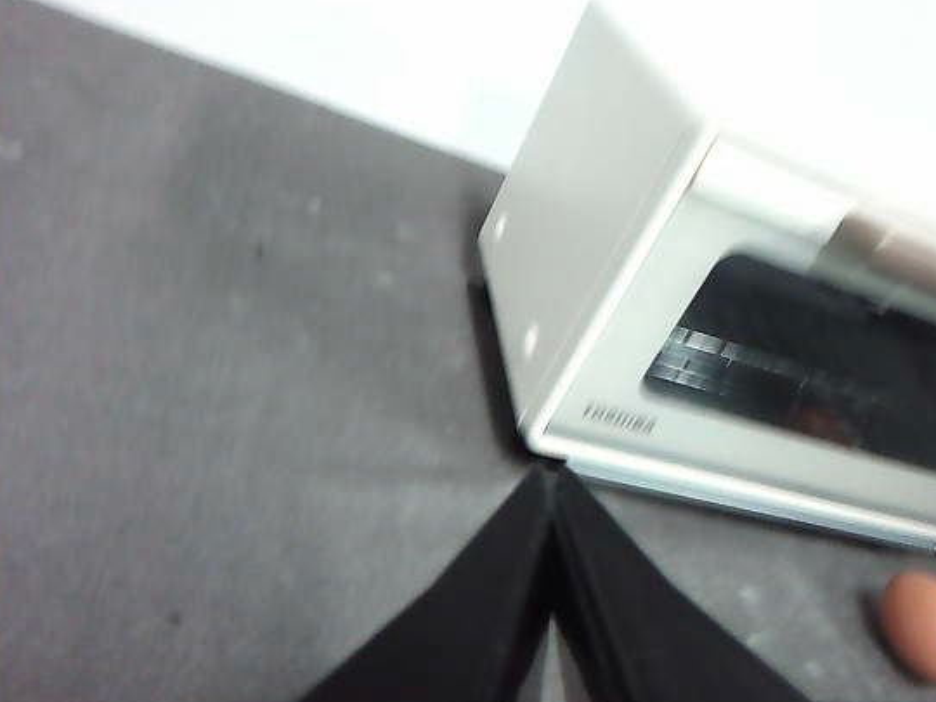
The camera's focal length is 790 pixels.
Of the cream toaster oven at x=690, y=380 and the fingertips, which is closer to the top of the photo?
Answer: the cream toaster oven at x=690, y=380
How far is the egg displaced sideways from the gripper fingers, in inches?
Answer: 8 to the right
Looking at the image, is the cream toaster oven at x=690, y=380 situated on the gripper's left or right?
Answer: right
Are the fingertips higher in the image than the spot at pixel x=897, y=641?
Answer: yes
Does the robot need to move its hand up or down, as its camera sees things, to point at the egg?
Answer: down
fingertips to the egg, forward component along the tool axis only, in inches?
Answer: 9
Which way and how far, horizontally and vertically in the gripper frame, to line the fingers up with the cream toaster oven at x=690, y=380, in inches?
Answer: 3 to the right, 4 down
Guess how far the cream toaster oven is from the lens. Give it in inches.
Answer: 15
